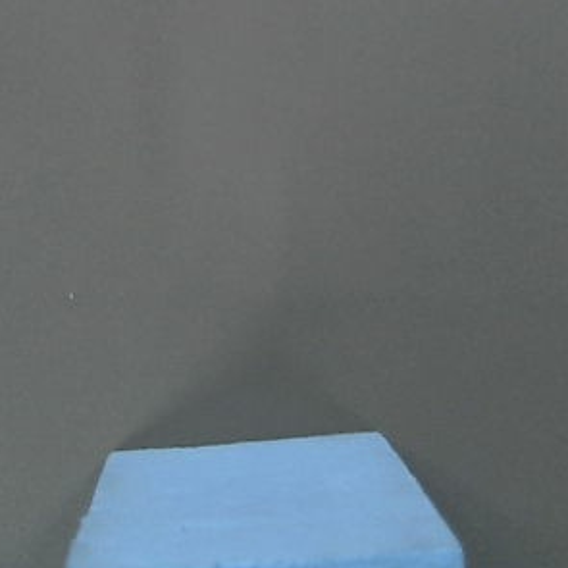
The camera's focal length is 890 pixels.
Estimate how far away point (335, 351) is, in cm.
19.5
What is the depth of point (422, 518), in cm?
14.2
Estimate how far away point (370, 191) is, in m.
0.196
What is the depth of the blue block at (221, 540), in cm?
13.4
